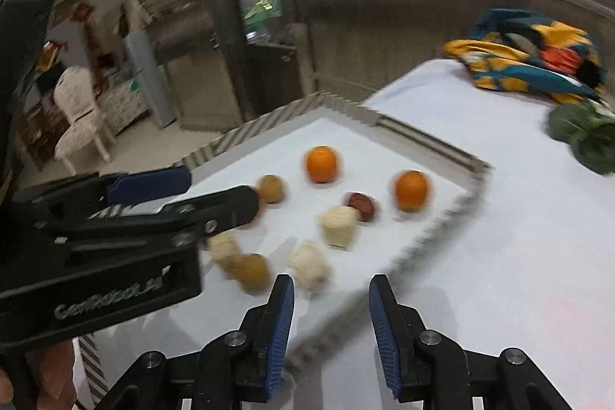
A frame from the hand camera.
Operator: 40 mm of clearance, enough for the round orange-brown fruit at (413, 184)?
Robot: yes
Operator: Give me the range from the camera to the brown fruit at (359, 201). A rough figure will do. Answer in a sentence.
Robot: The z-distance from the camera to the brown fruit at (359, 201) is 218 mm.
